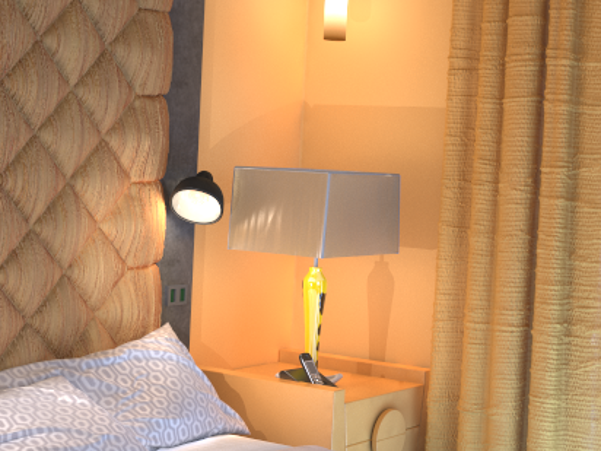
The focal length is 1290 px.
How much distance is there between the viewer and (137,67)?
4388 mm

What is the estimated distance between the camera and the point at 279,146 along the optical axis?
205 inches

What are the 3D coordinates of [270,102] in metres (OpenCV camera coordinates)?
(-0.12, -0.49, 5.14)

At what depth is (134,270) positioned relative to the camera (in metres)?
4.47

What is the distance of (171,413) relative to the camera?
4110 millimetres

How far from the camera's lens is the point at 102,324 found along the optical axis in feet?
14.4

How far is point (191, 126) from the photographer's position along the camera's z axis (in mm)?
4685

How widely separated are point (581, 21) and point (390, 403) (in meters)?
1.53

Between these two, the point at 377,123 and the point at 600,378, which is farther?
the point at 377,123

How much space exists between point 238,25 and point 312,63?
17.9 inches

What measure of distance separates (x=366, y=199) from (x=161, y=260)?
76 cm

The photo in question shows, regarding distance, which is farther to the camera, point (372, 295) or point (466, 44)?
point (372, 295)

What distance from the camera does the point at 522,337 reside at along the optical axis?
455cm

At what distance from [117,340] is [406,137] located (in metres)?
1.39

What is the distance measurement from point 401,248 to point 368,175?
537 mm

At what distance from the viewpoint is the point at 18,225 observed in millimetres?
4012

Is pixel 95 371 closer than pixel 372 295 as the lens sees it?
Yes

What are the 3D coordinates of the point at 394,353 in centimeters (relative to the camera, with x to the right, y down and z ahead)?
(37, 50, 507)

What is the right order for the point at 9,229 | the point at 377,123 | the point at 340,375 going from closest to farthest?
the point at 9,229 → the point at 340,375 → the point at 377,123

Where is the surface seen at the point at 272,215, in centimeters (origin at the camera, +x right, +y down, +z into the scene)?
(-10, -4, 455)

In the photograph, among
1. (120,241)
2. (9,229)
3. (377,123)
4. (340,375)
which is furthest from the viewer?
(377,123)

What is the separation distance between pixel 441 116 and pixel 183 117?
39.3 inches

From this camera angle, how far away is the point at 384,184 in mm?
4699
